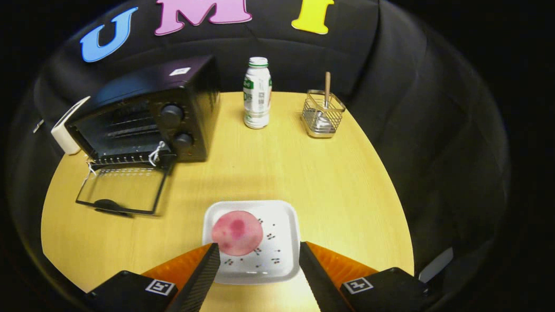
depth to the green cap at (258, 62):
30.9cm
the black toaster oven at (151, 111) vs the surface at (140, 171) nearer camera:
The black toaster oven at (151, 111)
the surface at (289, 65) depth from viewpoint:
65.0cm
dist the black toaster oven at (151, 111) to the green cap at (258, 62):
23.1cm
range to the white square plate at (278, 227):
26.5cm
estimated depth of the surface at (290, 124):
46.1cm
